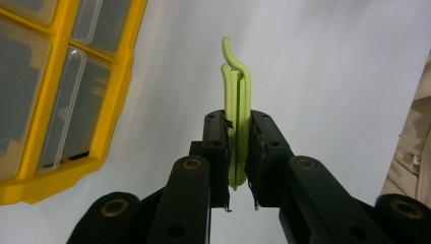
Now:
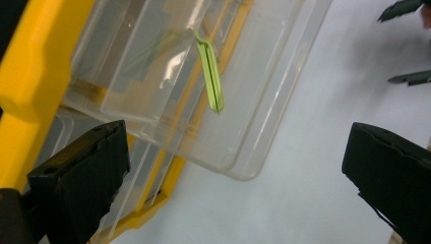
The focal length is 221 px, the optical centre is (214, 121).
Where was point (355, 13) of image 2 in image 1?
out of view
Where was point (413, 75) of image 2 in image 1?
out of view
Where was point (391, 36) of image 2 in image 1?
out of view
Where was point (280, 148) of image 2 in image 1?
hidden
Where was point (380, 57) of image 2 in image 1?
out of view
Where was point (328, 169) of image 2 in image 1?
[306, 100]
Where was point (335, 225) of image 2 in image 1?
hidden
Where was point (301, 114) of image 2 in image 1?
[265, 31]
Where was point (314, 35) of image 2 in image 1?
out of view
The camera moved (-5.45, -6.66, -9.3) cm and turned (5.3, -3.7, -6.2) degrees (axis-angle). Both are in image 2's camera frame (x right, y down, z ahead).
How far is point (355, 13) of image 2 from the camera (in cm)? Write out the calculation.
Same point in image 1: out of view, so can't triangulate
Estimated depth ≈ 37.1 cm
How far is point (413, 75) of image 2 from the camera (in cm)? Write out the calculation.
Same point in image 1: out of view, so can't triangulate
Estimated depth ≈ 25.6 cm
